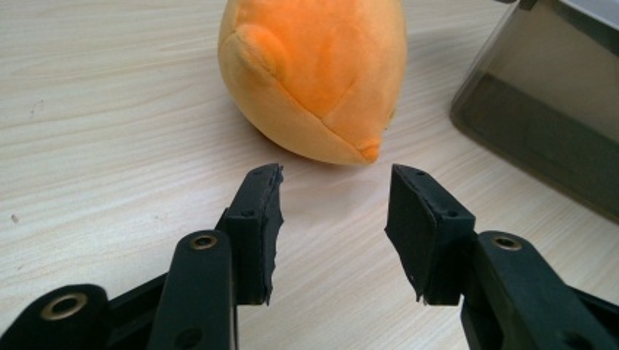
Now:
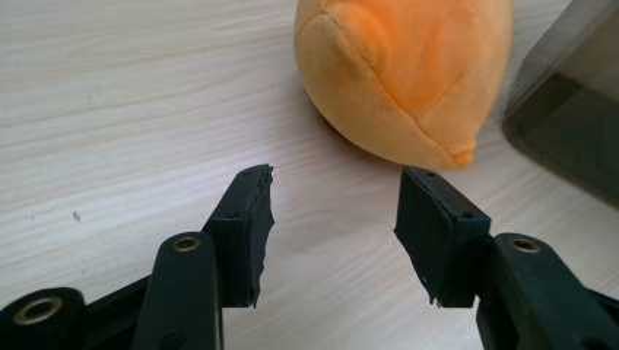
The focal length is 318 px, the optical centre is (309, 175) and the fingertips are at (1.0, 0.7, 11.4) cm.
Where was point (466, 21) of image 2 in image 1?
[352, 37]
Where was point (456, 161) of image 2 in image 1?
[363, 155]
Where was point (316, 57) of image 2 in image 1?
[230, 69]
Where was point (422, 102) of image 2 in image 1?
[324, 104]
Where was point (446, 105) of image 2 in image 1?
[345, 106]
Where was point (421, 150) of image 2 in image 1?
[331, 147]
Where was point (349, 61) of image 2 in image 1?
[252, 70]
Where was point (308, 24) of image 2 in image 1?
[225, 41]
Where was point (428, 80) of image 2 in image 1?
[325, 86]
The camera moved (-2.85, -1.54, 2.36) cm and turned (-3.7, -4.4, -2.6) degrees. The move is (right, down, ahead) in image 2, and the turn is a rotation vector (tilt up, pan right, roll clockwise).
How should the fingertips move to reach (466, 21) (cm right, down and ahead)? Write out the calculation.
In image 1: (352, 37)
Lens distortion: small
Corrected for the turn = (352, 37) rotated by (3.7, 4.4, 2.6) degrees = (386, 12)
Shift in x = 386 − 466 = -80 px
Pixels from centre = 386 − 309 = 77 px
Depth = (focal length × move right − pixels from centre × move ahead) / shift = (318 × (-2.85) − 77 × 2.36) / (-80) = (-906.3 − 181.72) / (-80) = -1088.02 / (-80) = 13.6 cm
Right of the camera = (x − centre x) × depth / focal length = (466 − 309) × 13.6 / 318 = 6.7 cm
Down from the camera = (y − centre y) × depth / focal length = (21 − 175) × 13.6 / 318 = -6.6 cm
Offset = (right, down, depth) − fingertips = (6.7, -6.6, 13.6) − (1.0, 0.7, 11.4) = (5.7, -7.3, 2.2) cm
Is that point where the fingertips would close? no
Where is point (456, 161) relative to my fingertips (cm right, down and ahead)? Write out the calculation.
In image 1: (363, 155)
Lens distortion: small
Corrected for the turn = (363, 155) rotated by (3.7, 4.4, 2.6) degrees = (390, 137)
Shift in x = 390 − 456 = -66 px
Pixels from centre = 390 − 309 = 81 px
Depth = (focal length × move right − pixels from centre × move ahead) / shift = (318 × (-2.85) − 81 × 2.36) / (-66) = (-906.3 − 191.16) / (-66) = -1097.46 / (-66) = 16.6 cm
Right of the camera = (x − centre x) × depth / focal length = (456 − 309) × 16.6 / 318 = 7.7 cm
Down from the camera = (y − centre y) × depth / focal length = (161 − 175) × 16.6 / 318 = -0.7 cm
Offset = (right, down, depth) − fingertips = (7.7, -0.7, 16.6) − (1.0, 0.7, 11.4) = (6.7, -1.4, 5.2) cm
Is that point where the fingertips would close? no
